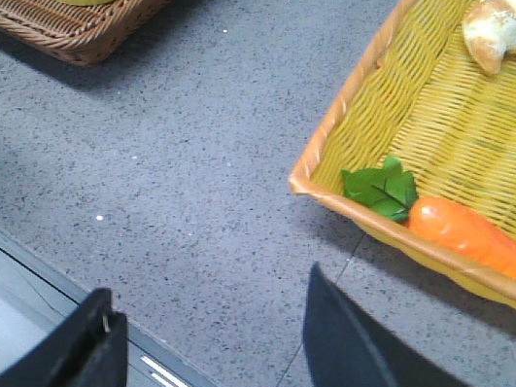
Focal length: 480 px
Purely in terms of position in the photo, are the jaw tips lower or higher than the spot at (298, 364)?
higher
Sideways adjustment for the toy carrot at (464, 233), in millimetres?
161 to the right
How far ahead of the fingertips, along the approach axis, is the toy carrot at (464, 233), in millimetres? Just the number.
178
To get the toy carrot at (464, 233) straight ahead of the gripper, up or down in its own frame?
down
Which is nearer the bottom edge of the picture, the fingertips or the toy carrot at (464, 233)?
the fingertips
